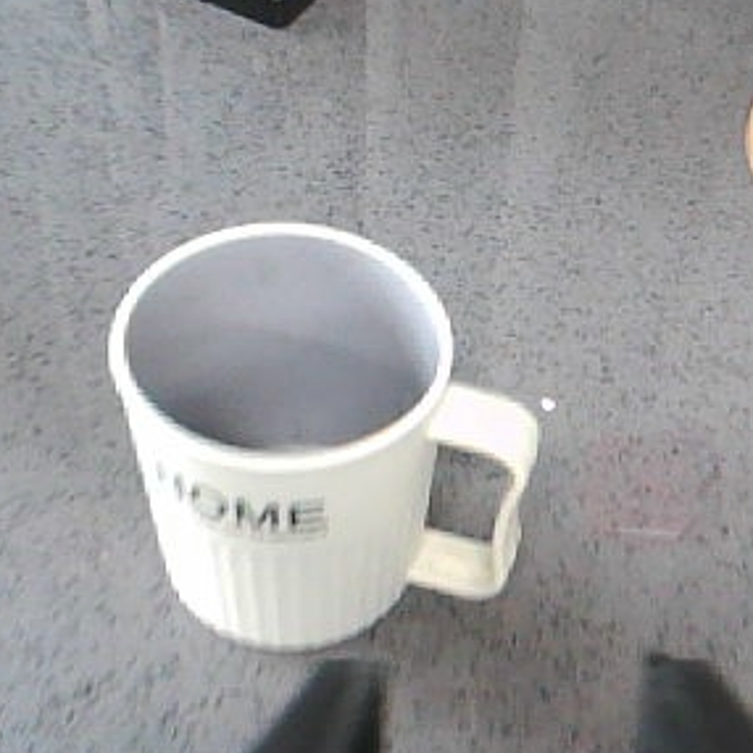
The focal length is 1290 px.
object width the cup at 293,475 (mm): 83
